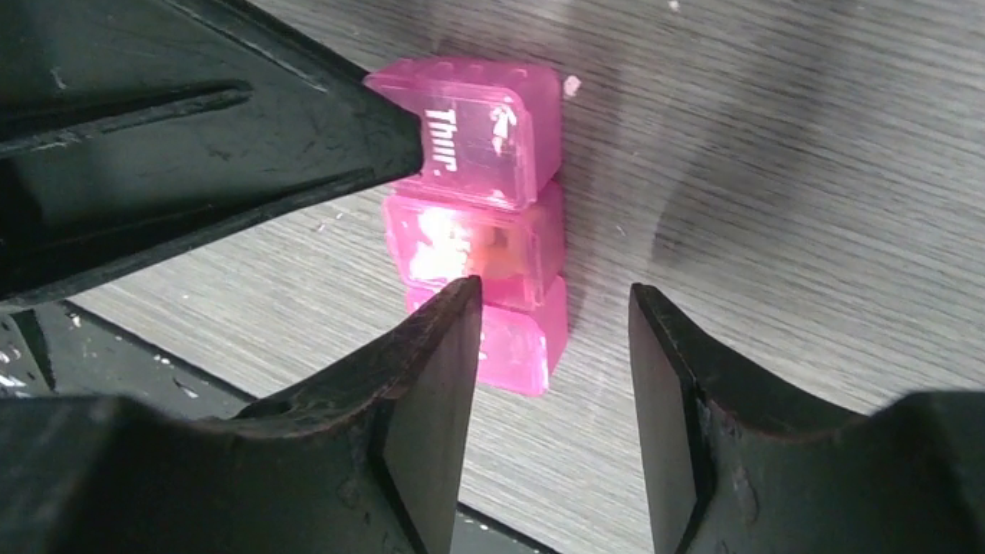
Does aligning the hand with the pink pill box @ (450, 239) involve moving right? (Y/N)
N
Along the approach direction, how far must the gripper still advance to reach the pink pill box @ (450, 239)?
Roughly 0.3 inches
